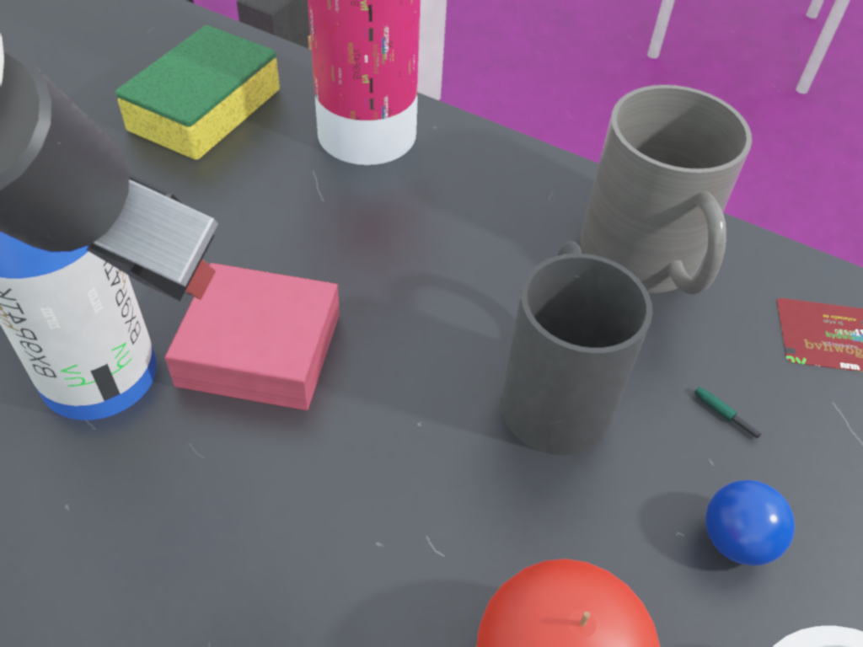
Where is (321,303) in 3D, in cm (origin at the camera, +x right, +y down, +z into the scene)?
(-6.6, -1.2, 50.1)

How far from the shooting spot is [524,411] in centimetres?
46.1

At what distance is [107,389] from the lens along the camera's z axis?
46.4cm

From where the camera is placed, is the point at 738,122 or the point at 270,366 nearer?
the point at 270,366

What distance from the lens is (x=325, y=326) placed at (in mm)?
499

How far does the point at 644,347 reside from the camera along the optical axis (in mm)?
530

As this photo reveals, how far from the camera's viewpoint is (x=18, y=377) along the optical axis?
1.621 ft

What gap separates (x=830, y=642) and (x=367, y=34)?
1.414ft

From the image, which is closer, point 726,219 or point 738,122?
point 738,122

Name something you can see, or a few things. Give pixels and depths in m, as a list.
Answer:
- box (255, 337): 0.483 m
- sponge (199, 91): 0.617 m

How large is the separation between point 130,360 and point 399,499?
16.8 cm

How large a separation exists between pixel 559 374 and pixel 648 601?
124 mm

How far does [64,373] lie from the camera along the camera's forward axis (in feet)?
1.454

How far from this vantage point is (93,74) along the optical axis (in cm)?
68.4

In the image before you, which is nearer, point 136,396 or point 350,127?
point 136,396

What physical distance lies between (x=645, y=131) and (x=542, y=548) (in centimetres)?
28.3

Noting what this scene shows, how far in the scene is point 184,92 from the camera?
2.020 feet

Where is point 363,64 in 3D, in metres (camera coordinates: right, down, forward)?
(-0.045, -0.174, 0.562)
